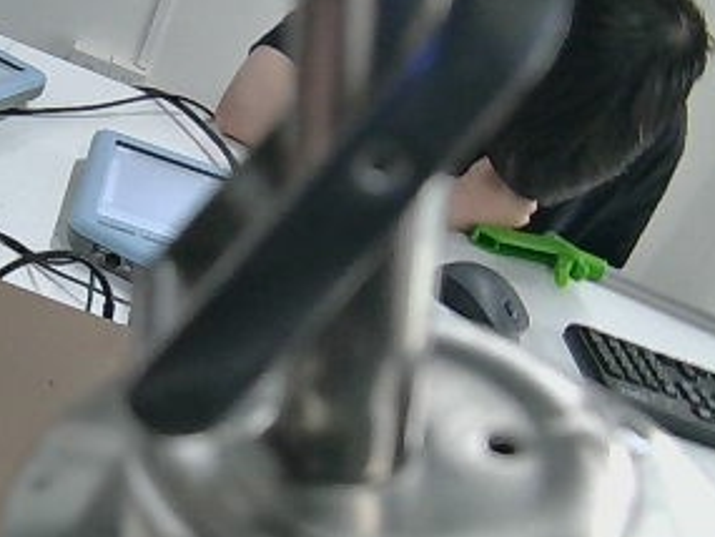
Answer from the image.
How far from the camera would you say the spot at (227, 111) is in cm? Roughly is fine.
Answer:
Estimated at 126 centimetres.
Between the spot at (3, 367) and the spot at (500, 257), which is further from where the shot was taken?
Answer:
Farther: the spot at (500, 257)
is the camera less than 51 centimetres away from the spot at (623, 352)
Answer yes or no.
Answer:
no
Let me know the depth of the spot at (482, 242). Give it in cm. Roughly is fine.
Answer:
Depth: 131 centimetres.
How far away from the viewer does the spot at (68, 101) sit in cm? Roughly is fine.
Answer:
About 116 centimetres.
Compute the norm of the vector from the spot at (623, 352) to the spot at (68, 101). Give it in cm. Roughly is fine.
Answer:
60 centimetres or so.
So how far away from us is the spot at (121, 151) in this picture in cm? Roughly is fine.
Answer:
That's 103 centimetres.
